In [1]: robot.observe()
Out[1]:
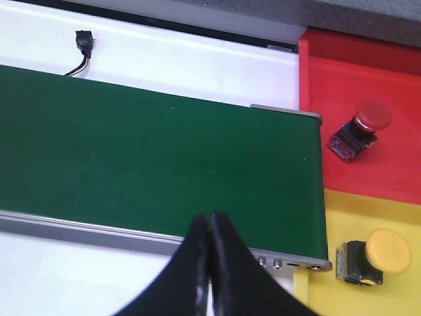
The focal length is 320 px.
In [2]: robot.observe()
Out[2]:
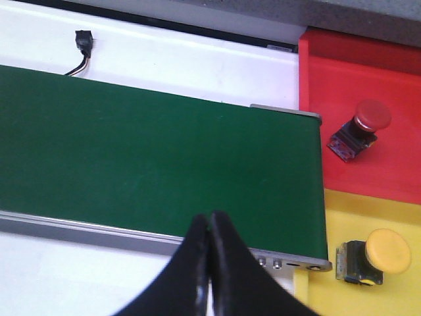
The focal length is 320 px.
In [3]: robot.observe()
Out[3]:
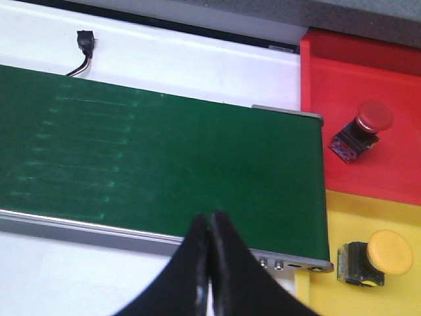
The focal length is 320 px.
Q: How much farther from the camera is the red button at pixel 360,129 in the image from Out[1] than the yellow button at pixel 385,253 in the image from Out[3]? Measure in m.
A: 0.083 m
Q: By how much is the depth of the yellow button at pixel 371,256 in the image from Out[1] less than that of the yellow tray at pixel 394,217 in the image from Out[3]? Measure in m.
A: 0.091 m
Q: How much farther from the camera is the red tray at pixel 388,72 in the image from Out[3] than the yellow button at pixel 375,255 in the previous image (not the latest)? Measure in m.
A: 0.219 m
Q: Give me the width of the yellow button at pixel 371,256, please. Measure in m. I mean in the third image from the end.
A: 0.038 m
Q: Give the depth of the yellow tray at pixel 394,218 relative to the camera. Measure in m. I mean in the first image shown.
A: 0.366 m
